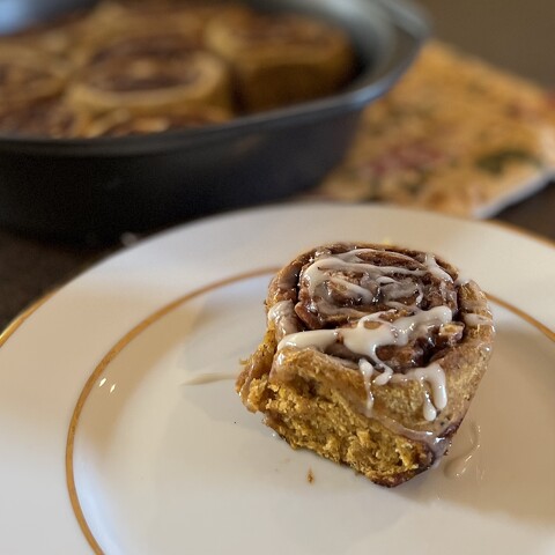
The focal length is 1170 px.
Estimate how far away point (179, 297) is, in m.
0.40
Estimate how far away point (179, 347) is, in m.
0.38
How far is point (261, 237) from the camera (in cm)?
42.3
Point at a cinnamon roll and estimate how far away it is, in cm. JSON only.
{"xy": [370, 356], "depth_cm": 32.5}
